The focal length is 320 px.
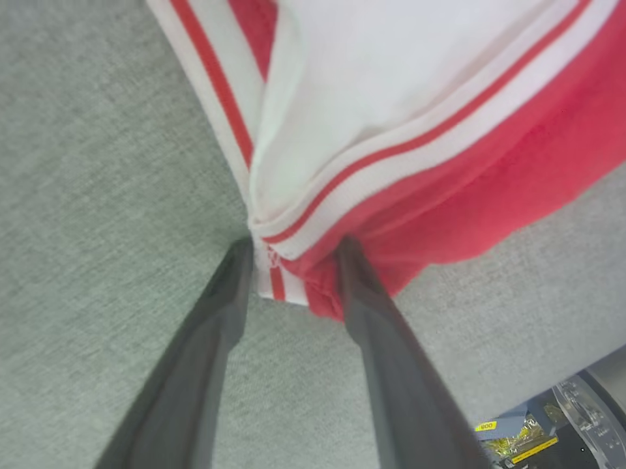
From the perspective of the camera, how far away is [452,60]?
81 mm

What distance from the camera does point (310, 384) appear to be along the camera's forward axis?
12.4 cm

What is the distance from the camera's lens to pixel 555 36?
8.0 centimetres

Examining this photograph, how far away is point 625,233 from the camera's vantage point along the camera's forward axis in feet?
0.379

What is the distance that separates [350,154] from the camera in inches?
3.46

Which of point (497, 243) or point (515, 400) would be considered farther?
point (515, 400)

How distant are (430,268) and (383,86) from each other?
6.1 cm

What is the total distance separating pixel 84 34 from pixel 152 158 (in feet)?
0.101

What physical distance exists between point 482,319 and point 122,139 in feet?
0.444

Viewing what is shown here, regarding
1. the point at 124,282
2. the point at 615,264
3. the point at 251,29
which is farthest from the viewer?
the point at 615,264

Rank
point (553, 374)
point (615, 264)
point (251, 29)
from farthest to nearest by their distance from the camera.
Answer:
point (553, 374), point (615, 264), point (251, 29)

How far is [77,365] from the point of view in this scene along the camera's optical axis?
105 mm

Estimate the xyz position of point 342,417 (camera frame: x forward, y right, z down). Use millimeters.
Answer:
(137, 12, 78)

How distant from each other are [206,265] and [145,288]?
0.020m

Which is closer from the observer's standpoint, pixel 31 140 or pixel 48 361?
pixel 31 140

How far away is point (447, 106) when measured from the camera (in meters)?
0.086

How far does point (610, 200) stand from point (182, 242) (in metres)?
0.143

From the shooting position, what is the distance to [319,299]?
106 millimetres

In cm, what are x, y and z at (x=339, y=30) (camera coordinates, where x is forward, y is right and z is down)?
(7.4, 0.6, -4.9)

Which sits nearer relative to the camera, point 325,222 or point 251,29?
point 251,29

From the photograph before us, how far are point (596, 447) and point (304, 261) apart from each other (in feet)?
1.420

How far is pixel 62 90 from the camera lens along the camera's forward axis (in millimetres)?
72

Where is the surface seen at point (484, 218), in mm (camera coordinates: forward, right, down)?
(102, 55, -5)
